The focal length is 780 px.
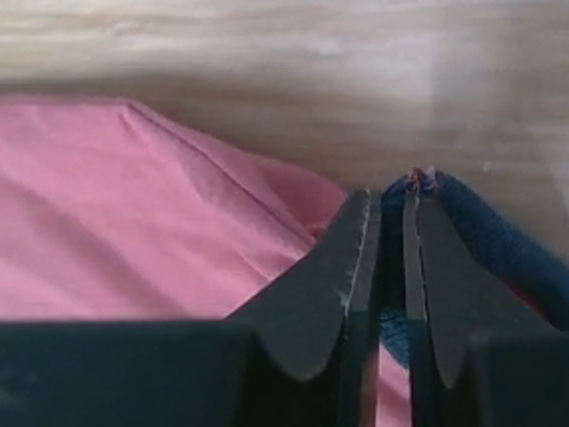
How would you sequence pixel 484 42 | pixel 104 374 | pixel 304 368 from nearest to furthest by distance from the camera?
1. pixel 104 374
2. pixel 304 368
3. pixel 484 42

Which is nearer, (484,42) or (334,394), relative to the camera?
(334,394)

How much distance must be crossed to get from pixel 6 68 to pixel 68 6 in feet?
0.114

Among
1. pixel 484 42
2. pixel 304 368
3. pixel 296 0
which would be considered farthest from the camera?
pixel 296 0

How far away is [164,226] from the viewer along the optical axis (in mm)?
237

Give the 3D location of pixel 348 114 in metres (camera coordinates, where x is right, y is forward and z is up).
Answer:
(0.015, 0.187, 0.024)

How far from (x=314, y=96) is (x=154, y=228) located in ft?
0.243

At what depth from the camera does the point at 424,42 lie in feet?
0.555

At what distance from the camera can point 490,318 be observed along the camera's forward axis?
8.4 cm

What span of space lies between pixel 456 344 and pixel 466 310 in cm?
1.2

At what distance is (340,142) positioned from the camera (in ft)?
0.628

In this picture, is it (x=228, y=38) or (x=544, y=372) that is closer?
(x=544, y=372)

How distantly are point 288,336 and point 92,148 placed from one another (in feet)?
0.567

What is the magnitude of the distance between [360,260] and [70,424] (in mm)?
75

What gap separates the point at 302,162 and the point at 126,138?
56 mm

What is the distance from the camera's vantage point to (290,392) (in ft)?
0.169

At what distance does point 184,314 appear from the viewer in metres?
0.243

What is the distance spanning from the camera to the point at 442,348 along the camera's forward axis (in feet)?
0.246

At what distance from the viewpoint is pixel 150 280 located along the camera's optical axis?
248 millimetres

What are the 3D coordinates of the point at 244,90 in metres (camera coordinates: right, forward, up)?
(-0.010, 0.200, 0.031)

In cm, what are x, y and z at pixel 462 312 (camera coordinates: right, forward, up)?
(1.9, 8.6, -1.1)

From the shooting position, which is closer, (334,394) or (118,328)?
(118,328)

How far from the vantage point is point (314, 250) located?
109 mm
